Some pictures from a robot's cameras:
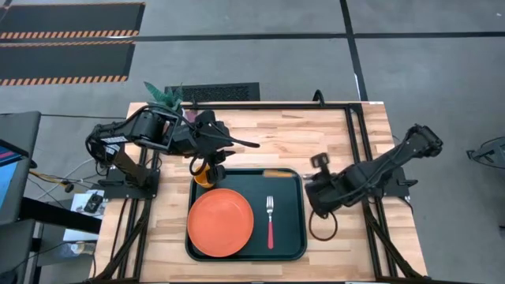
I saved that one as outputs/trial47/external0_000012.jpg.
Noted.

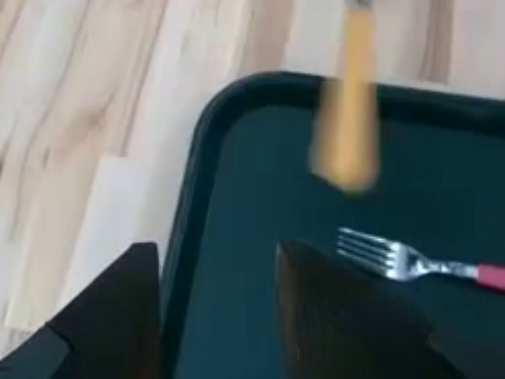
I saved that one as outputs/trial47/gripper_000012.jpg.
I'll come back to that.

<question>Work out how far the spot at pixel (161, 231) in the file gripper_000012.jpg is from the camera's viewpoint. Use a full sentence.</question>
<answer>By my estimate, the spot at pixel (161, 231) in the file gripper_000012.jpg is 50.8 cm from the camera.</answer>
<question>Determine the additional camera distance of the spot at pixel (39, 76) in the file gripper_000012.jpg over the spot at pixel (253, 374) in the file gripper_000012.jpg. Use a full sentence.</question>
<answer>Measured from the camera, the spot at pixel (39, 76) in the file gripper_000012.jpg sits behind the spot at pixel (253, 374) in the file gripper_000012.jpg by 8.5 cm.</answer>
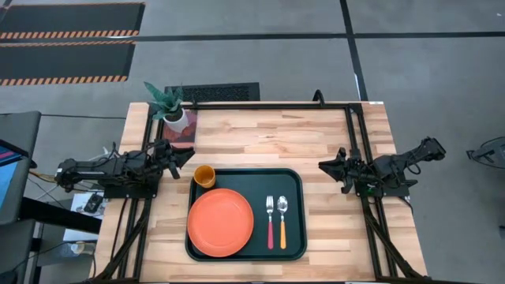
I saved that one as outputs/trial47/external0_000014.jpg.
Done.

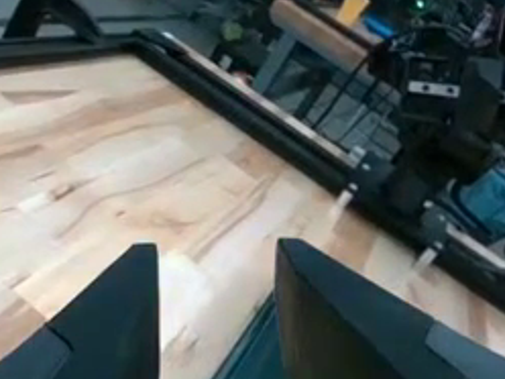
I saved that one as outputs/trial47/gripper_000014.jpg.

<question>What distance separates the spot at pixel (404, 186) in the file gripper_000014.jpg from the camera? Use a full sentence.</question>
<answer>The distance between the lens and the spot at pixel (404, 186) in the file gripper_000014.jpg is 76.8 cm.</answer>
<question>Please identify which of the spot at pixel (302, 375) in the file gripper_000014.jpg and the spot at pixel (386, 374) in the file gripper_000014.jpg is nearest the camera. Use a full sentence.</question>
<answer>Between the spot at pixel (302, 375) in the file gripper_000014.jpg and the spot at pixel (386, 374) in the file gripper_000014.jpg, the one closer to the camera is the spot at pixel (386, 374) in the file gripper_000014.jpg.</answer>
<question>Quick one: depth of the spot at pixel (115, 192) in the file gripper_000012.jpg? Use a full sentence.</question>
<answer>The range from the camera to the spot at pixel (115, 192) in the file gripper_000012.jpg is 51.9 cm.</answer>
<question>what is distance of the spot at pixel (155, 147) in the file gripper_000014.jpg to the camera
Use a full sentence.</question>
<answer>The spot at pixel (155, 147) in the file gripper_000014.jpg lies at roughly 61.2 cm from the camera.</answer>
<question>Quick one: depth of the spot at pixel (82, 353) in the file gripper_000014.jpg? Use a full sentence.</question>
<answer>From where the picture was taken, the spot at pixel (82, 353) in the file gripper_000014.jpg is about 6.7 cm away.</answer>
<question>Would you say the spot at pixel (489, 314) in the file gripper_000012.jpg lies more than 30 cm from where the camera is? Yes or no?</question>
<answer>yes</answer>
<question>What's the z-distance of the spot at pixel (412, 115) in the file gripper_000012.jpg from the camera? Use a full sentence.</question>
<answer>The estimated depth of the spot at pixel (412, 115) in the file gripper_000012.jpg from the camera is 53.9 cm.</answer>
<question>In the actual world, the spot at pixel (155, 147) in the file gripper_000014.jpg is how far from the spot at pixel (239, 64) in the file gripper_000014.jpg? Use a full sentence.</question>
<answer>The Euclidean distance from the spot at pixel (155, 147) in the file gripper_000014.jpg to the spot at pixel (239, 64) in the file gripper_000014.jpg measures 235.3 cm.</answer>
